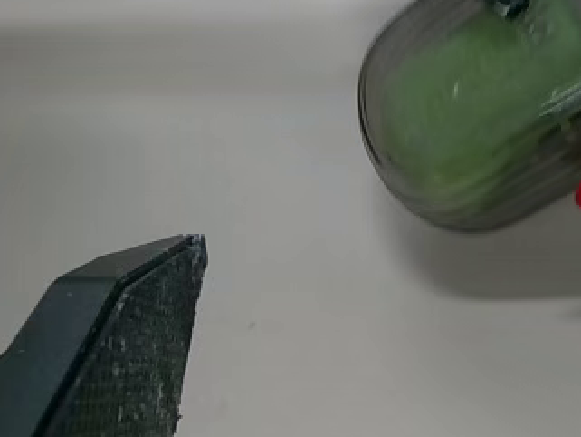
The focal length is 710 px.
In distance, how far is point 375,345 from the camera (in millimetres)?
167

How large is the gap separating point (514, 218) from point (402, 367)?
0.153ft

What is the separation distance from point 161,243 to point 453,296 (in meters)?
0.098

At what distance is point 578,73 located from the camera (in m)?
0.145

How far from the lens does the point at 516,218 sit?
0.564 feet

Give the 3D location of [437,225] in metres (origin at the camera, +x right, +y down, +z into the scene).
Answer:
(0.037, 0.002, 0.175)

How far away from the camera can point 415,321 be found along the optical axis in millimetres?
170

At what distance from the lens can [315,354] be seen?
16.6 cm

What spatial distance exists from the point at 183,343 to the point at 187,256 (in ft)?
0.038

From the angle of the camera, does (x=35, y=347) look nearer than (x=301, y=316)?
Yes

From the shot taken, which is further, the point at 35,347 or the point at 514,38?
the point at 514,38

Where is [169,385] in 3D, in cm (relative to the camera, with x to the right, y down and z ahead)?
(-1.5, 2.0, 8.9)

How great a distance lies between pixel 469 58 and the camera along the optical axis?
0.529 ft

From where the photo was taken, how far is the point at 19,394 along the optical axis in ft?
0.211

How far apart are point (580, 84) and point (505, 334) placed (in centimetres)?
6.0

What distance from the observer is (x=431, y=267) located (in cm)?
18.1

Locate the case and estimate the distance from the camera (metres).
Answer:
(574, 44), 0.145 metres

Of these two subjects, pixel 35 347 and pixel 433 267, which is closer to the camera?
pixel 35 347
